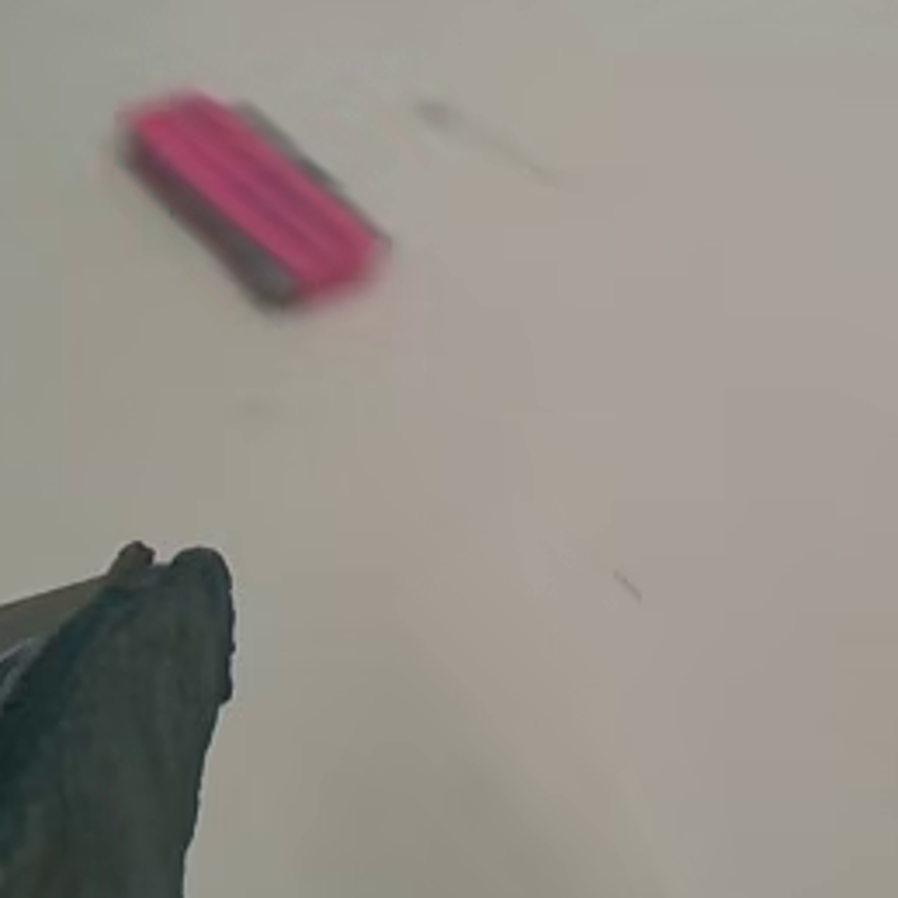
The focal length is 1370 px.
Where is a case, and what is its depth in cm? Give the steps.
Location: (251, 195)
Edges: (203, 240), (296, 147)
Span in the image = √((296 − 203)² + (240 − 147)²) = 132 px
Physical span ≈ 2.1 cm
Distance = focal length × physical span ÷ span in the image = 1370 × 2.1 ÷ 132 = 21.8 cm
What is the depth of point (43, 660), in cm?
7.2
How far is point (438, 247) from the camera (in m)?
0.224
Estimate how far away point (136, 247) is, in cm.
20.8
